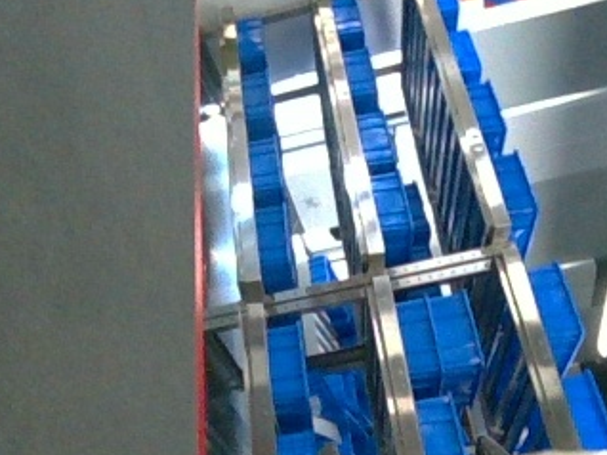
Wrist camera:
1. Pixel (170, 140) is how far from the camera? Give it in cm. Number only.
82.8
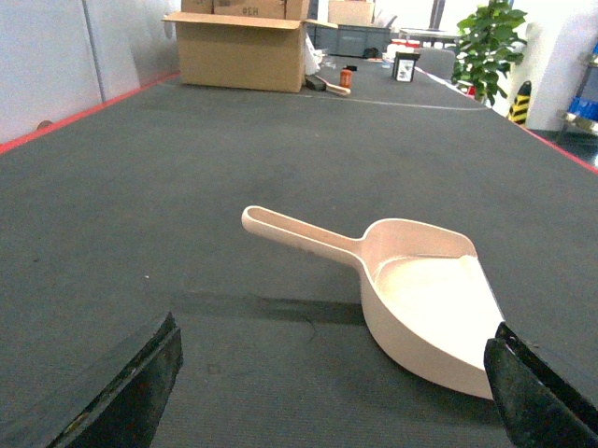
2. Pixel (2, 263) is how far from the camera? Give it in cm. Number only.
43.7
